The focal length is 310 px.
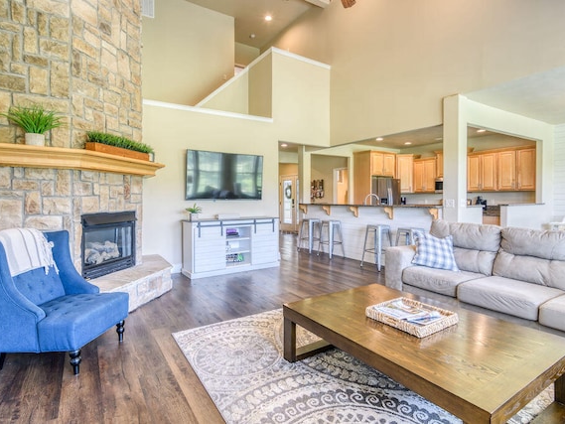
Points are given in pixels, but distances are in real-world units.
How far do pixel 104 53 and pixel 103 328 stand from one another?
310cm

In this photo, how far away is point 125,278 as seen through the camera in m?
3.55

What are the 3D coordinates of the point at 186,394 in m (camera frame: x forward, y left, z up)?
(1.99, 0.62, -1.17)

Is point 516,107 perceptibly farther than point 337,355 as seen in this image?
Yes

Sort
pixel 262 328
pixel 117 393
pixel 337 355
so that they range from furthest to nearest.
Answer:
pixel 262 328, pixel 337 355, pixel 117 393

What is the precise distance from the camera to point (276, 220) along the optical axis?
18.7 feet

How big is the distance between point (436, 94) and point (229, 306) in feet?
14.7

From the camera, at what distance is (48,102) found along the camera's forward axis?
3.04 m

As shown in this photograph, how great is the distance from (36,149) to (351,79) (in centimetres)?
569

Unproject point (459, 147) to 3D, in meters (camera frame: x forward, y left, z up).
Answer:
(4.68, -2.59, 0.95)

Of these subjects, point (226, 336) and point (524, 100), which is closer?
point (226, 336)

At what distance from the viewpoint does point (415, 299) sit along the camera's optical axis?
8.06ft

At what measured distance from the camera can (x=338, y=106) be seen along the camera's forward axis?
6862 mm

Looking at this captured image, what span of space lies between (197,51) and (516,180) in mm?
7664

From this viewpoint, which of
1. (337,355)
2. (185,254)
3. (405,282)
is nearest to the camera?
(337,355)

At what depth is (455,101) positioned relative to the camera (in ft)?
15.5

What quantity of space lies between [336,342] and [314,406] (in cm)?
40

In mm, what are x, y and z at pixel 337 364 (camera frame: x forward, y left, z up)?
(2316, -399, -1128)

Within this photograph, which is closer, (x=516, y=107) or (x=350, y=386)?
(x=350, y=386)

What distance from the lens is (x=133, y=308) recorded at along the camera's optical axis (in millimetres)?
3418

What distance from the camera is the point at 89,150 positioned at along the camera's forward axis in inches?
124

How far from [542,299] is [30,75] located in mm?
4925

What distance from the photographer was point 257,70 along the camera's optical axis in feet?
22.2
